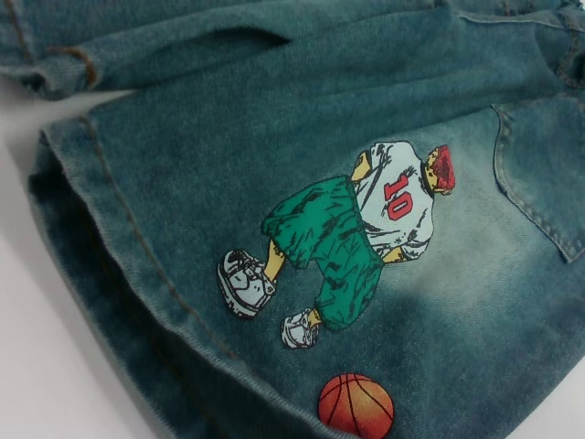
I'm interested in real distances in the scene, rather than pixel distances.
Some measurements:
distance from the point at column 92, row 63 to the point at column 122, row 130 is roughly 27 mm
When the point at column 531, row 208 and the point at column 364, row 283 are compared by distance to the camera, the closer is the point at column 364, row 283.
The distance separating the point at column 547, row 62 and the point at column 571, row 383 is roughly 262 mm.
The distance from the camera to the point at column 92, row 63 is 189 mm.
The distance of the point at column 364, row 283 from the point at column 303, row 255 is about 37 mm.
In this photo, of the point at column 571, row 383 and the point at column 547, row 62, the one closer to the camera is the point at column 571, row 383.
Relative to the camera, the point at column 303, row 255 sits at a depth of 237 mm.
